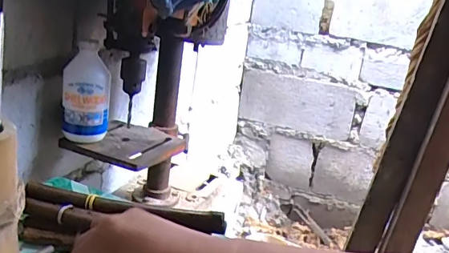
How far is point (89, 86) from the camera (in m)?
0.735
